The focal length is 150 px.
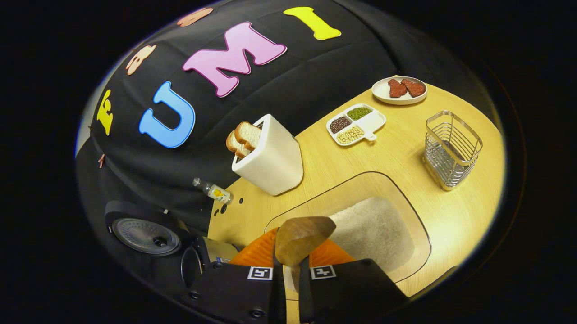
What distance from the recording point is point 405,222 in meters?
0.16

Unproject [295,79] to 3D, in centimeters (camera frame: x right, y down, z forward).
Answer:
(1.9, -38.8, 48.4)

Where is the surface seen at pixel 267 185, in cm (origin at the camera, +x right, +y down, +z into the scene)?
(-5.9, 6.1, 37.7)

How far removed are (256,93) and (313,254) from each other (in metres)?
0.59

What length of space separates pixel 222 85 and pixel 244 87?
0.09m

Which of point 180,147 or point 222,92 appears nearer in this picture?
point 222,92

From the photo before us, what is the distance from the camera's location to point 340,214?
24.0 centimetres

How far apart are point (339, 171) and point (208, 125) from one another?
21.53 inches

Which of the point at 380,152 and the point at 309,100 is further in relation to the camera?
the point at 309,100

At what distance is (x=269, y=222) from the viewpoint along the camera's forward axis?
37.0 cm

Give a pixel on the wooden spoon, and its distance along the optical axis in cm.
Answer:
(299, 238), 7.9 cm

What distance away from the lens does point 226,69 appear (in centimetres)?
40.0

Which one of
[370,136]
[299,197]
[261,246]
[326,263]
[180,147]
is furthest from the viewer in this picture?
[180,147]

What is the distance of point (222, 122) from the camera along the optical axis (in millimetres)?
534

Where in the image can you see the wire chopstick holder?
(451,150)

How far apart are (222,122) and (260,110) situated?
0.558 ft

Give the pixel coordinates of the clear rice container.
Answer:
(412, 224)

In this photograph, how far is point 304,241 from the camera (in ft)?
0.26

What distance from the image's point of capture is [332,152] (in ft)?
1.25

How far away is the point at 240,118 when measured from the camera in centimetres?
54.5
